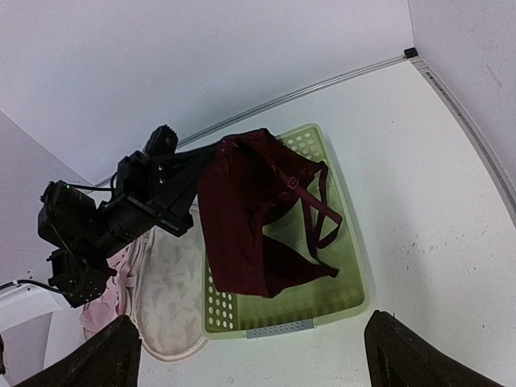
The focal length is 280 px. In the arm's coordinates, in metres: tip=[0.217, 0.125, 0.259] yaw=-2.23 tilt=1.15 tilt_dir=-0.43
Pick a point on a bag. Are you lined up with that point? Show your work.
Bag: pixel (251, 264)
Going straight down, the gripper lands at: (357, 351)
Offset right in the image ≈ -0.075 m
Offset up in the image ≈ 0.094 m
Image right, in the arm's axes = (cos(yaw), sin(yaw)) = (cos(-2.23), sin(-2.23)) = (-0.612, -0.790)
Image up, in the arm's axes = (-sin(yaw), cos(yaw)) = (0.790, -0.612)
Move = offset right * image right + offset up * image up = -0.075 * (-0.612, -0.790) + 0.094 * (0.790, -0.612) = (0.120, 0.002) m
New position = tip + move = (0.217, 0.125) + (0.120, 0.002) = (0.337, 0.127) m
Length of the move = sqrt(0.120^2 + 0.002^2) = 0.120 m
Lined up (within 0.02 m)? 0.120 >= 0.02, so no
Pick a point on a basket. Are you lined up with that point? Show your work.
Basket: pixel (326, 300)
Going straight down, the gripper lands at: (357, 351)
Offset right in the image ≈ -0.033 m
Offset up in the image ≈ 0.075 m
Image right, in the arm's axes = (cos(yaw), sin(yaw)) = (cos(-2.23), sin(-2.23)) = (-0.612, -0.790)
Image up, in the arm's axes = (-sin(yaw), cos(yaw)) = (0.790, -0.612)
Move = offset right * image right + offset up * image up = -0.033 * (-0.612, -0.790) + 0.075 * (0.790, -0.612) = (0.079, -0.020) m
New position = tip + move = (0.217, 0.125) + (0.079, -0.020) = (0.296, 0.105) m
Length of the move = sqrt(0.079^2 + (-0.020)^2) = 0.081 m
Lined up (within 0.02 m)? 0.081 >= 0.02, so no
